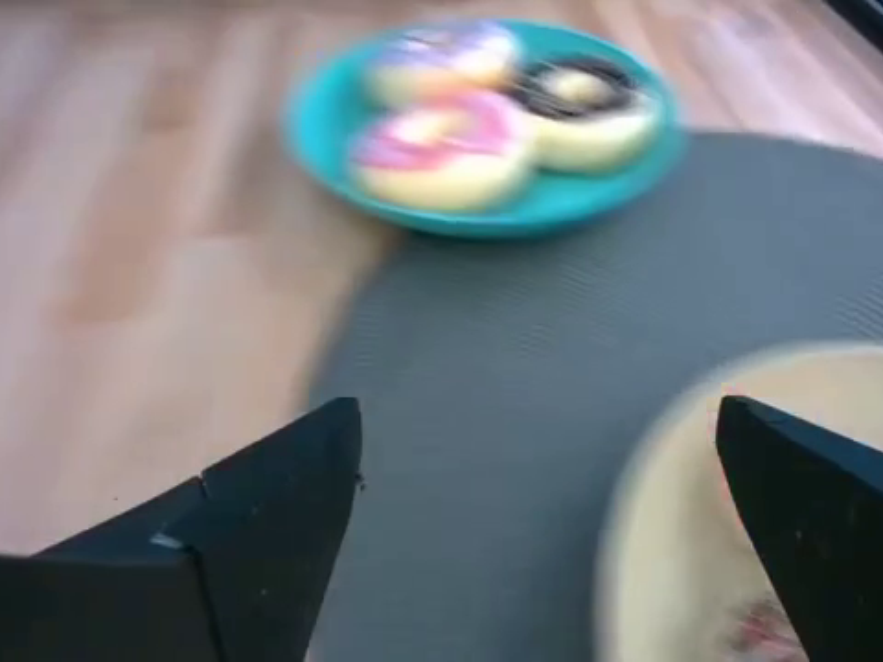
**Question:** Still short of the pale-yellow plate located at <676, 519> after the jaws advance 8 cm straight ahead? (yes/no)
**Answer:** No.

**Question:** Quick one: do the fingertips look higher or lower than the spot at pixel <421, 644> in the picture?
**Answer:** Higher.

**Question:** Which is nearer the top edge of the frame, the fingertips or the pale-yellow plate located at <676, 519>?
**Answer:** The fingertips.

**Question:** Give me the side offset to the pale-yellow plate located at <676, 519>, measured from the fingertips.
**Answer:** Right by 0.045 m.

